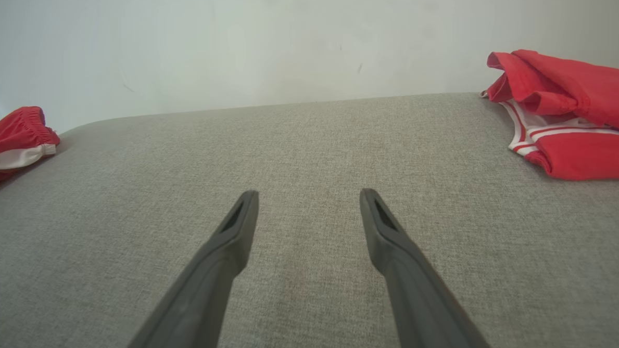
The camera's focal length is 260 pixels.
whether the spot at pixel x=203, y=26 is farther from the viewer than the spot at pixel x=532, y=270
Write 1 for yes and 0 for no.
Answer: 1
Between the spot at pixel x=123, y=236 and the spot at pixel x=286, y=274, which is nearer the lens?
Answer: the spot at pixel x=286, y=274
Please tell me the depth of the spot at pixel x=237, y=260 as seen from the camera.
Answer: 85mm
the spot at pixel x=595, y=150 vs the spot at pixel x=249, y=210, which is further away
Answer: the spot at pixel x=595, y=150
